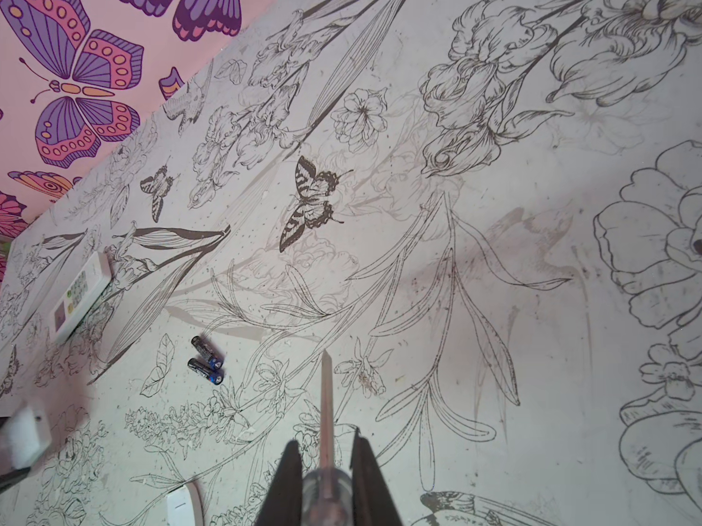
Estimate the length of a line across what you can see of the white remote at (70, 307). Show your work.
Physical size ≈ 13.6 cm
Edges: (50, 335), (107, 259)
Apparent size = √((107 - 50)² + (335 - 259)²) = 95 px
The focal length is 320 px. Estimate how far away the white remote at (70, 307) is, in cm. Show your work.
Distance = focal length × physical size / apparent size = 320 × 13.6 / 95 = 45.8 cm
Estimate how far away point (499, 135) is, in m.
0.220
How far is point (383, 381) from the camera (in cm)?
21.7
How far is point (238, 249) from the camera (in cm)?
32.5
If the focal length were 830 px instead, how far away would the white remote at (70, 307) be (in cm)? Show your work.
Distance = focal length × physical size / apparent size = 830 × 13.6 / 95 = 118.8 cm
